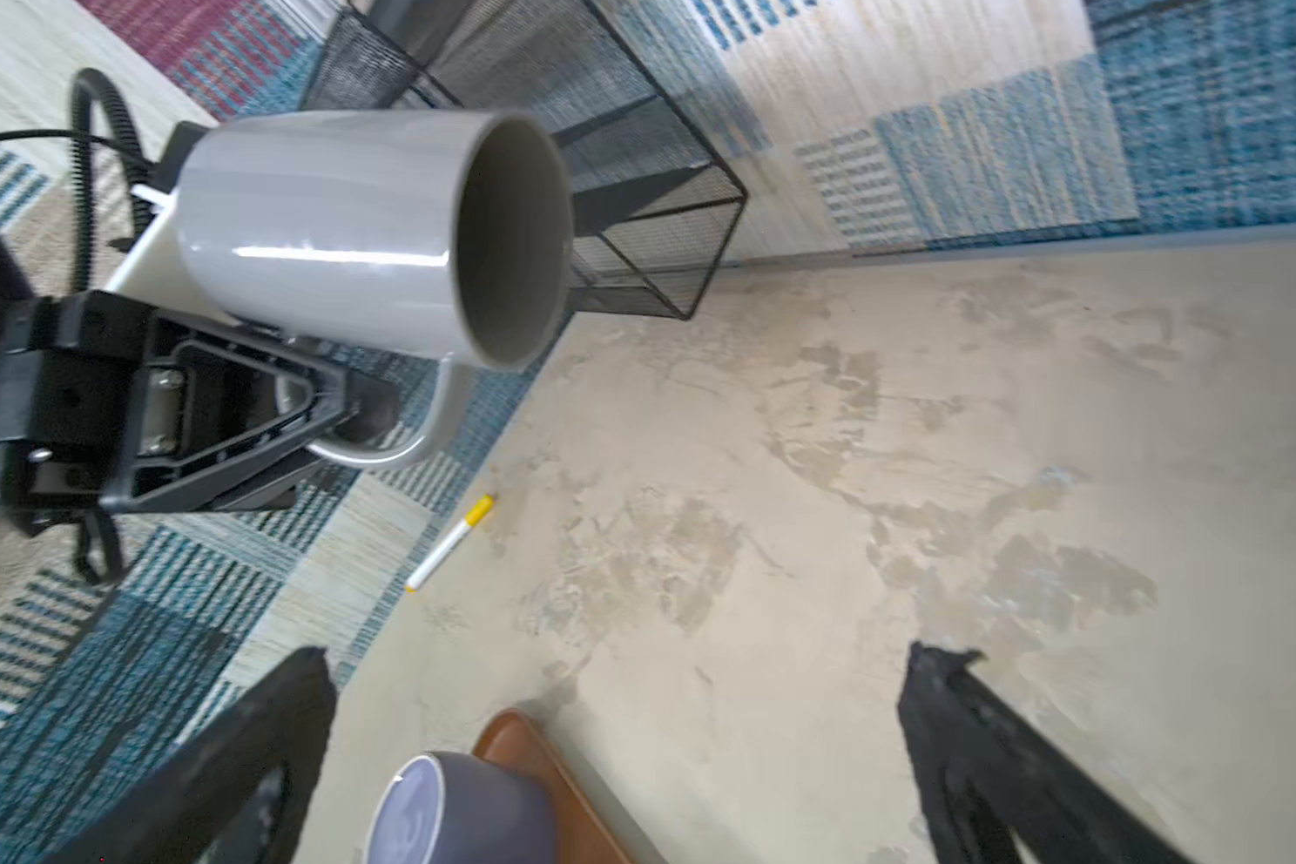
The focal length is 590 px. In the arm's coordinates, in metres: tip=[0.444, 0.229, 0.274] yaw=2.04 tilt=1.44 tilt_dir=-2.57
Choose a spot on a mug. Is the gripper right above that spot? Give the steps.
Mug: pixel (336, 235)
Where the gripper would land: below the image
Gap right in the image ~ -0.049 m
Gap up in the image ~ 0.114 m
Image right, in the arm's axes = (cos(yaw), sin(yaw)) = (cos(2.04), sin(2.04)) = (-0.452, 0.892)
Image up, in the arm's axes = (-sin(yaw), cos(yaw)) = (-0.892, -0.452)
Move = gap right * image right + gap up * image up = -0.049 * (-0.452, 0.892) + 0.114 * (-0.892, -0.452) = (-0.080, -0.095) m
New position = tip + move = (0.444, 0.229) + (-0.080, -0.095) = (0.364, 0.134) m
Length of the move = sqrt((-0.080)**2 + (-0.095)**2) = 0.124 m
Lined up (within 0.02 m)? 0.124 >= 0.02, so no
